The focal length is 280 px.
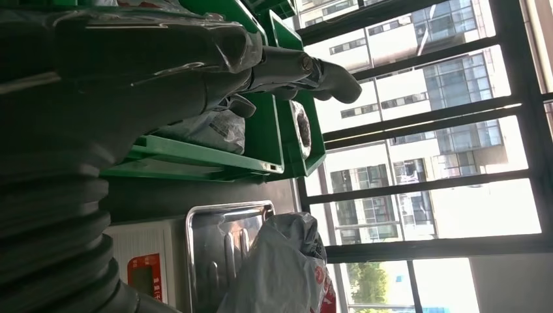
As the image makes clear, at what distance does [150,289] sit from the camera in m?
0.237

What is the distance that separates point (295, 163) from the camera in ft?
1.774

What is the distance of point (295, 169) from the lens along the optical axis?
542 mm
